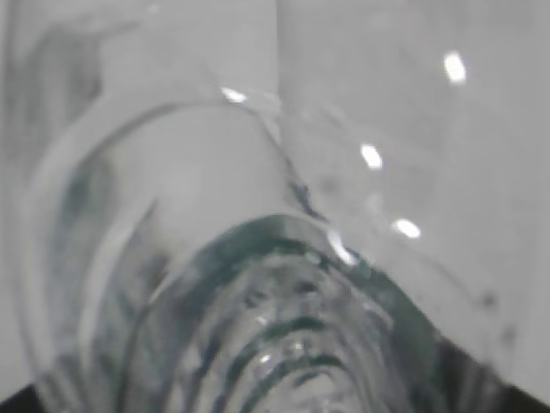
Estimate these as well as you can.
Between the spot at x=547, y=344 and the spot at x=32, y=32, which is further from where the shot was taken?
the spot at x=547, y=344
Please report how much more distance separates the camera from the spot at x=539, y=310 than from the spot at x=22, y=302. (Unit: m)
0.120m
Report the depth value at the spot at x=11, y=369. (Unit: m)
0.241m
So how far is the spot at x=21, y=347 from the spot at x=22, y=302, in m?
0.022m
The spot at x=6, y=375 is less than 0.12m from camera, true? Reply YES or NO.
NO
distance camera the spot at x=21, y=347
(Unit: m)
0.247m
